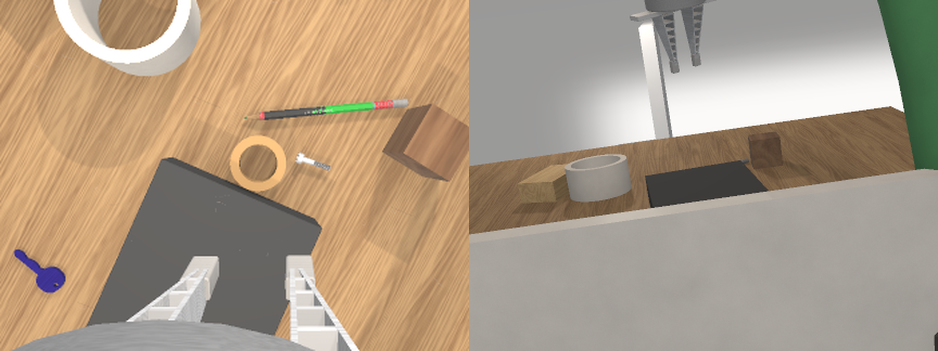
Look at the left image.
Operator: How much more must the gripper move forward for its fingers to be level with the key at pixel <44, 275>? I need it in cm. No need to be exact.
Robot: ~14 cm
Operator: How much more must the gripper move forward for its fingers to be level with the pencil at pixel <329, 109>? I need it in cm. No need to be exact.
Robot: ~19 cm
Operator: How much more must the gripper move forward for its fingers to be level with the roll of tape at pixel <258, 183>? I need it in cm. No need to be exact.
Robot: ~16 cm
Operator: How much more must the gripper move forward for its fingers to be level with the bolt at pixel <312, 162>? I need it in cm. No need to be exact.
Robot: ~18 cm
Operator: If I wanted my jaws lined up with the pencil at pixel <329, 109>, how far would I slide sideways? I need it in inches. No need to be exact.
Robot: 2 in right
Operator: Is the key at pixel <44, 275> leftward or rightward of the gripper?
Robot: Left
